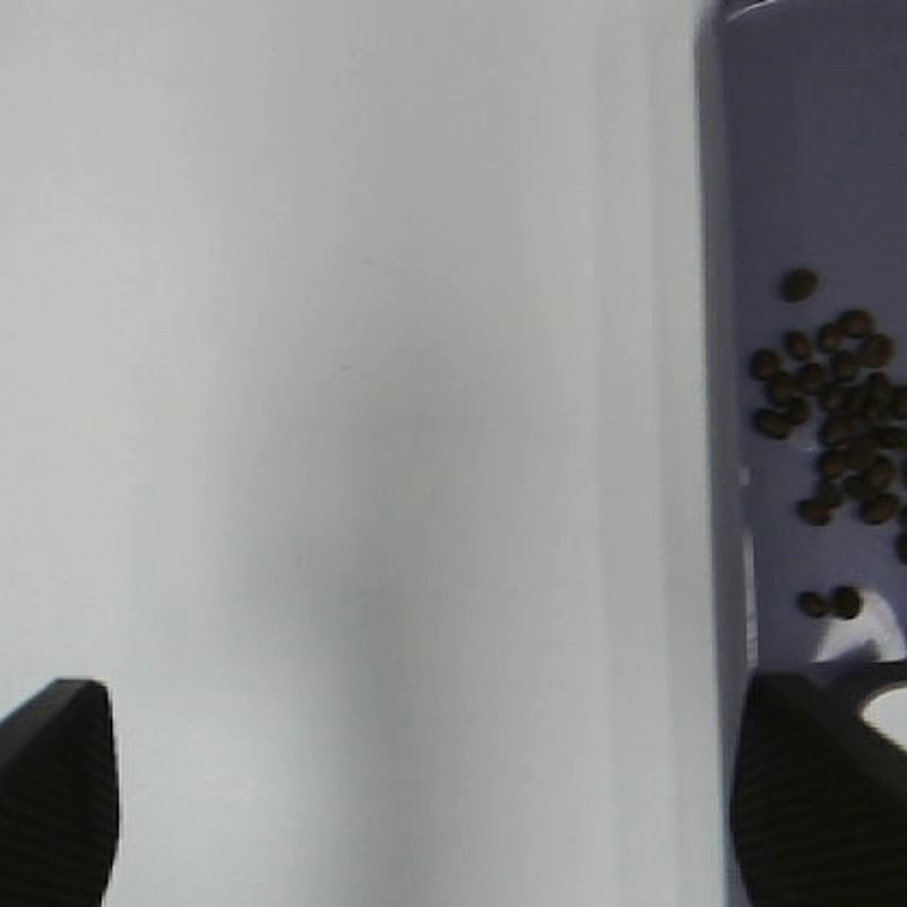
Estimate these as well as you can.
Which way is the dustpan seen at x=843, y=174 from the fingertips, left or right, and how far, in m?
Right by 0.131 m
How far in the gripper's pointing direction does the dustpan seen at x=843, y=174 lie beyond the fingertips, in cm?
Approx. 23.8 cm
